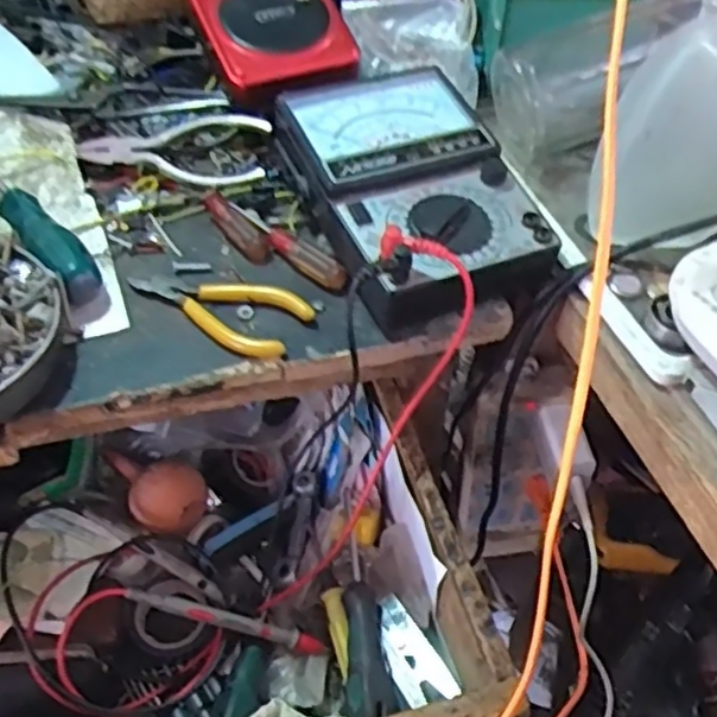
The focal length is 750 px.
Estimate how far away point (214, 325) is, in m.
0.413
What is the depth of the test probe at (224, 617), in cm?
46.2
